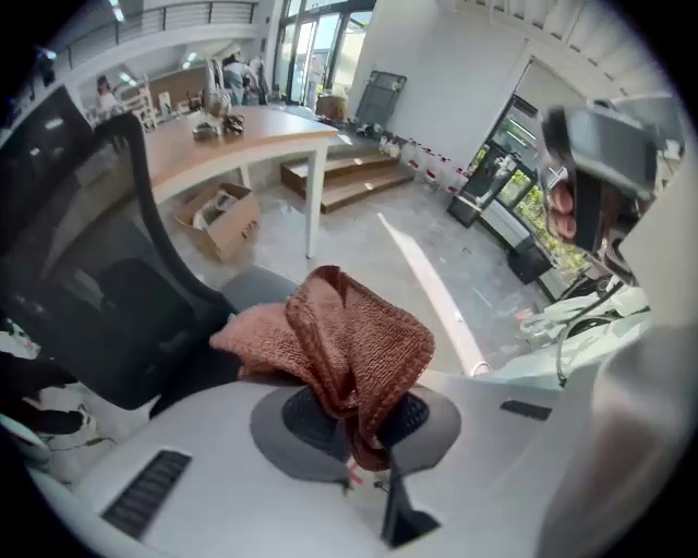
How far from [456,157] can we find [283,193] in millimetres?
2448

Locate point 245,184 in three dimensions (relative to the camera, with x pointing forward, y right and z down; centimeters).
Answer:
(127.4, -96.4, -88.0)

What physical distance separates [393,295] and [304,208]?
106.9cm

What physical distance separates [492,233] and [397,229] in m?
1.92

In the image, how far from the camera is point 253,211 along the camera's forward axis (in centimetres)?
105.7

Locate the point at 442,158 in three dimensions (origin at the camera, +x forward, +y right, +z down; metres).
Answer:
(1.968, 1.396, -1.813)

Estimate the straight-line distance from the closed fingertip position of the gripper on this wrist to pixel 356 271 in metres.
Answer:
1.06

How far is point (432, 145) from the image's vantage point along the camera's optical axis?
6.395ft

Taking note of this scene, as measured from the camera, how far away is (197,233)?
0.74 meters

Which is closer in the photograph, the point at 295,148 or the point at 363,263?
the point at 295,148

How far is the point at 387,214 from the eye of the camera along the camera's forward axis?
1611 mm

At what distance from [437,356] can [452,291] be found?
0.59m

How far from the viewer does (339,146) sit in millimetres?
1757

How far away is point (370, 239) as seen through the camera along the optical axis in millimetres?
1361

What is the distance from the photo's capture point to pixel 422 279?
1253 millimetres

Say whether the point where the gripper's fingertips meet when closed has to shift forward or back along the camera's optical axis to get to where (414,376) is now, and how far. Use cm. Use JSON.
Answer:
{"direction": "back", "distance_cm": 3.9}

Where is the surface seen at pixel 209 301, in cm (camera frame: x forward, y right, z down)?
(36.7, -37.6, 6.1)

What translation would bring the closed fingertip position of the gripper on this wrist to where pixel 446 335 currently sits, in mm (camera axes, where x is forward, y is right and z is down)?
(930, 681, 347)

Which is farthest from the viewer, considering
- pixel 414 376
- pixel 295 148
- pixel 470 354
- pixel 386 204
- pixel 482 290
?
pixel 386 204

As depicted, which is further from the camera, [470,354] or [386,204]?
[386,204]

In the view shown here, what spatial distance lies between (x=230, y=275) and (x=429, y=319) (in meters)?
1.38

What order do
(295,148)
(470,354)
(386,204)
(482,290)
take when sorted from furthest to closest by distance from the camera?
(386,204), (482,290), (470,354), (295,148)

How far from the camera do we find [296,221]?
129.8 centimetres

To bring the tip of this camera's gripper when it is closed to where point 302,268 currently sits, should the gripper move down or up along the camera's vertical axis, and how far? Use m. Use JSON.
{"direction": "up", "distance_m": 0.122}

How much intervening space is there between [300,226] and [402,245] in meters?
0.89

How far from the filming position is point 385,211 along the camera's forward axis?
1.62 m

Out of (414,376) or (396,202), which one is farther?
(396,202)
